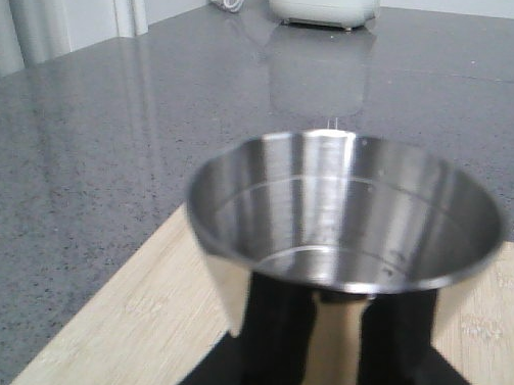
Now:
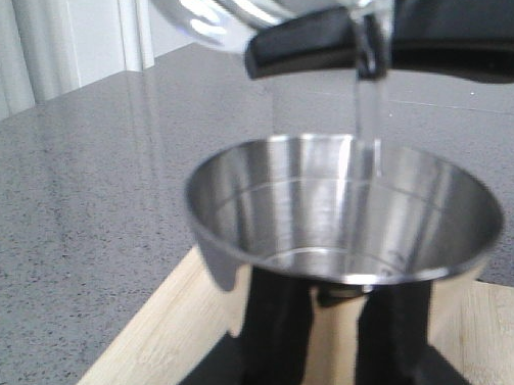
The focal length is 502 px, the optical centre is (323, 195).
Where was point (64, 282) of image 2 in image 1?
[52, 236]
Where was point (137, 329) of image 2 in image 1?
[125, 278]
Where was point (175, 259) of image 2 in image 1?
[165, 215]
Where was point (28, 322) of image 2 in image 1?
[13, 274]
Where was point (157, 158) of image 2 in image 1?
[149, 120]
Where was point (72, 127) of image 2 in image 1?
[62, 89]
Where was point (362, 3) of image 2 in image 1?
moved
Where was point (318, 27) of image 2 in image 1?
moved
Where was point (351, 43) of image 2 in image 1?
moved
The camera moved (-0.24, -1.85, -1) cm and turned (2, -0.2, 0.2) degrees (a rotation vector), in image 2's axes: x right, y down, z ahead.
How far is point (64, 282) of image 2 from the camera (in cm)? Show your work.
In image 1: (52, 236)
Lens distortion: small
Corrected for the turn = (52, 236) rotated by (-2, 0.2, -0.2) degrees = (53, 255)
Disparity in y = 255 - 282 = -27 px
Pixels from centre = 255 - 195 = 60 px
Depth = (focal length * move down - pixels from centre * move ahead) / disparity = (502 * (-1.85) - 60 * (-1)) / (-27) = (-928.7 - (-60)) / (-27) = -868.7 / (-27) = 32.2 cm
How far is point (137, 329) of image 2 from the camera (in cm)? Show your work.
In image 1: (125, 278)
Lens distortion: small
Corrected for the turn = (125, 278) rotated by (-2, 0.2, -0.2) degrees = (126, 297)
Disparity in y = 297 - 329 = -32 px
Pixels from centre = 297 - 195 = 102 px
Depth = (focal length * move down - pixels from centre * move ahead) / disparity = (502 * (-1.85) - 102 * (-1)) / (-32) = (-928.7 - (-102)) / (-32) = -826.7 / (-32) = 25.8 cm
